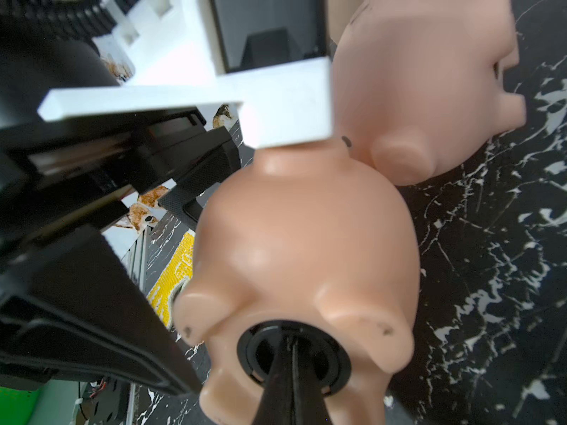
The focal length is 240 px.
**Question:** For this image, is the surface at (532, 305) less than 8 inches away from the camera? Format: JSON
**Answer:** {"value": true}

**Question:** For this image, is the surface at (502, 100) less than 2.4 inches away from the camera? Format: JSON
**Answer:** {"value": false}

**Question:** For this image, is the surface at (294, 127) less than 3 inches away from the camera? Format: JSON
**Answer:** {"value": true}

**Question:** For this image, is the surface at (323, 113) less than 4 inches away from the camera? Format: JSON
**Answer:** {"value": true}

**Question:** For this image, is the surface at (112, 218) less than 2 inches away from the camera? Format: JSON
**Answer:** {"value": false}

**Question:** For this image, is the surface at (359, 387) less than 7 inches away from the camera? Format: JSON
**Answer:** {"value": true}

